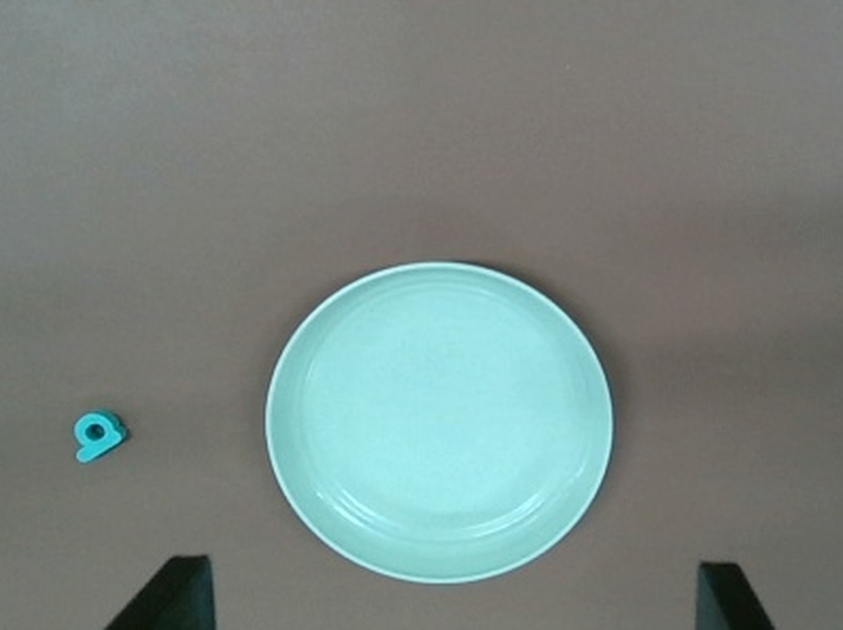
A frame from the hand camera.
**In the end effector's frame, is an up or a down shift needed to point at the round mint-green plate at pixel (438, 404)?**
Down.

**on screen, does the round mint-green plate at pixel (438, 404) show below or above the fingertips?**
Above.

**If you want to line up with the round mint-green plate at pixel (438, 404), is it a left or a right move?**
Left.

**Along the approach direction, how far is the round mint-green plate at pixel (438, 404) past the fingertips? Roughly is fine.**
32 cm.

